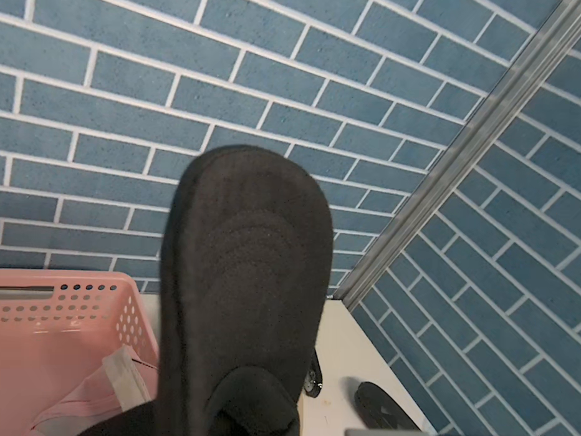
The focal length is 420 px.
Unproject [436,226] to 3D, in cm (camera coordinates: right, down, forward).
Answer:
(21.8, 1.7, 76.7)

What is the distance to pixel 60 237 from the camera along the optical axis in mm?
469

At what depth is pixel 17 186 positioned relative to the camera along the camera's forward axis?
0.40 m

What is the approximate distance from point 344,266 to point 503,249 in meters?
0.23

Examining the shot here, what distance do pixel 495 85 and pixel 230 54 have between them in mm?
425

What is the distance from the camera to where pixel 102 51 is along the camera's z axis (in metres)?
0.38

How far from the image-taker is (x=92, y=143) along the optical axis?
42.3 cm

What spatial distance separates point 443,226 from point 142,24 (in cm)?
55.5

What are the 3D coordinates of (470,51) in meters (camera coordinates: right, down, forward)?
(0.215, -0.197, 0.647)

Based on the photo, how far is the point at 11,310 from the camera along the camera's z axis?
0.39 meters

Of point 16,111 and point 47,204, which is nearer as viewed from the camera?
point 16,111

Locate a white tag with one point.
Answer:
(126, 379)

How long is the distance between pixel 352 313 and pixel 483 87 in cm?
39.8

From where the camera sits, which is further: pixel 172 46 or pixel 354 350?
pixel 354 350

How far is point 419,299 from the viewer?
77.5cm

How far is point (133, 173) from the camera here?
0.47m

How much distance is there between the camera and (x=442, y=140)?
29.09 inches

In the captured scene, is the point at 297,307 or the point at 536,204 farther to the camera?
the point at 536,204
